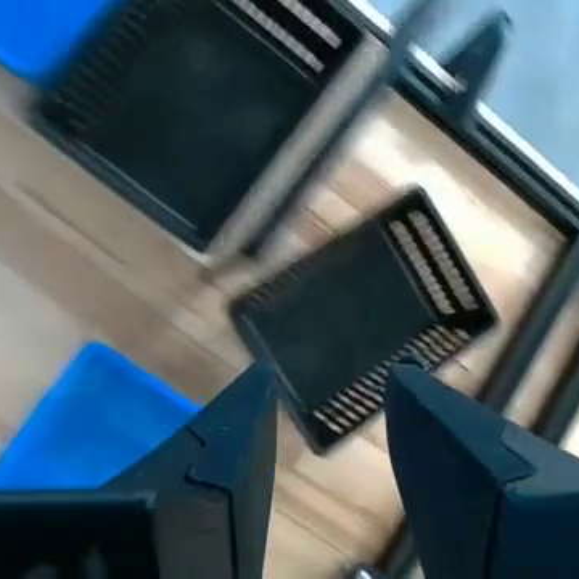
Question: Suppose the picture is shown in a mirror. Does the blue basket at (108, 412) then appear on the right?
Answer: Yes

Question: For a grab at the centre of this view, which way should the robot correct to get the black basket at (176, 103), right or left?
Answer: Left

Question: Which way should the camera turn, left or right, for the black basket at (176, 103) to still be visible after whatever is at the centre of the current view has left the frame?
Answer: Left

